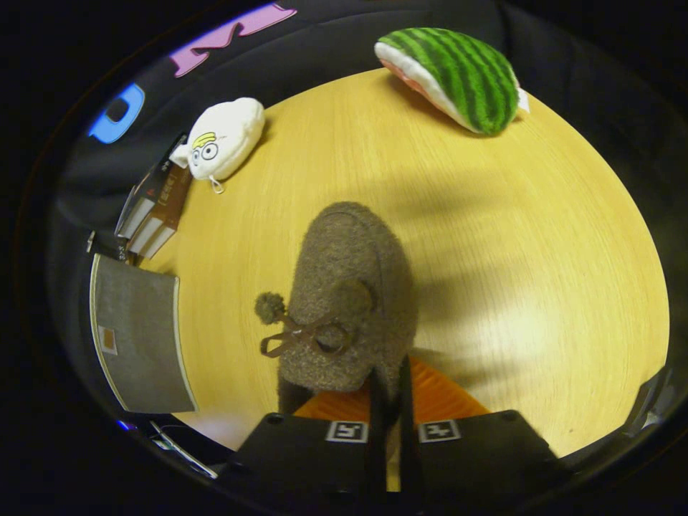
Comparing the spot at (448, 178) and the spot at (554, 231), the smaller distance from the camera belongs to the spot at (554, 231).
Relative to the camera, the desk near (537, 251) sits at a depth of 6 inches.
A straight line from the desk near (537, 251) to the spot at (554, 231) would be 1 inch long.
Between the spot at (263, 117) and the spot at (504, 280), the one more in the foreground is the spot at (504, 280).
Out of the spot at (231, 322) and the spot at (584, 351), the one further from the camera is the spot at (231, 322).
